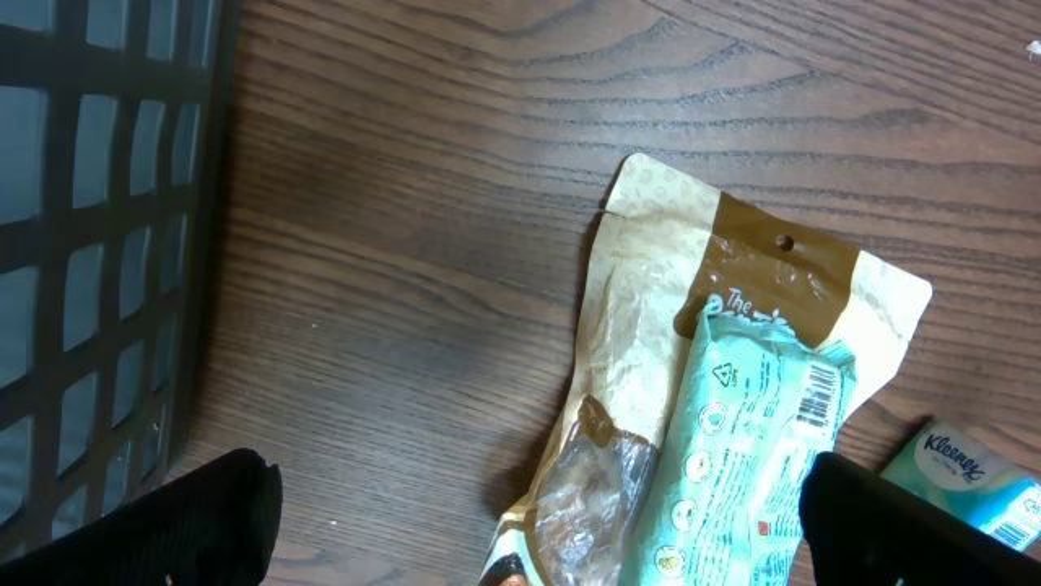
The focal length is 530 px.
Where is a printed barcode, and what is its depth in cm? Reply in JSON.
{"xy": [822, 381], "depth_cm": 21.4}
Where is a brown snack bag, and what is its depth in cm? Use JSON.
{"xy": [688, 244], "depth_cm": 21.4}
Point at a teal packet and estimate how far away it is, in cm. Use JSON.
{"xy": [768, 389], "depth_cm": 20.6}
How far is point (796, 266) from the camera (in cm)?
22.3
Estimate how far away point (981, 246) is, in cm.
23.4
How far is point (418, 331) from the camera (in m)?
0.239
